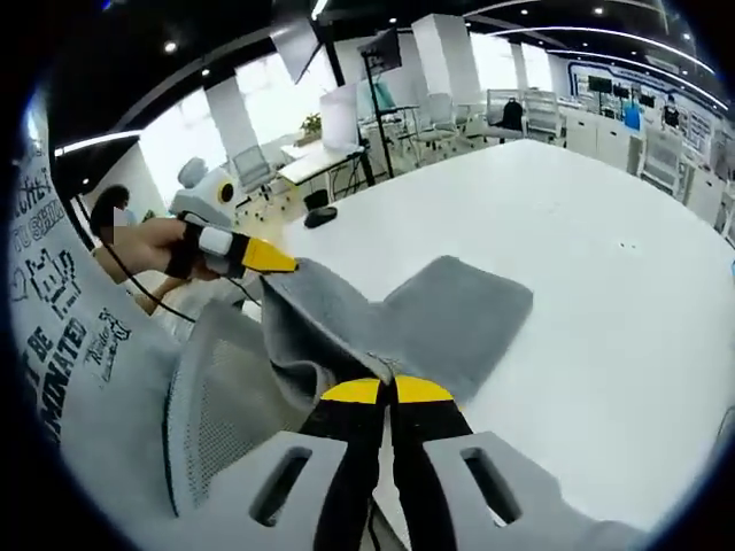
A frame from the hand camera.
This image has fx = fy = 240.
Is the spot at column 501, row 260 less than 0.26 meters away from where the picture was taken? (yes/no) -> No
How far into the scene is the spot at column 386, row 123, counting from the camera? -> Around 2.12 meters
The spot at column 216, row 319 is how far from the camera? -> Around 0.24 meters
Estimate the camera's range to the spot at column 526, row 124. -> Around 1.92 meters
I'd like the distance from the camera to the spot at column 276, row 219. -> Around 2.89 meters
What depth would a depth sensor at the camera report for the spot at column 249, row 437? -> Around 0.18 meters
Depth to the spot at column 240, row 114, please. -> Around 3.20 meters
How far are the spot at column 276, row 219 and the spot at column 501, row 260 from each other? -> Around 3.00 meters
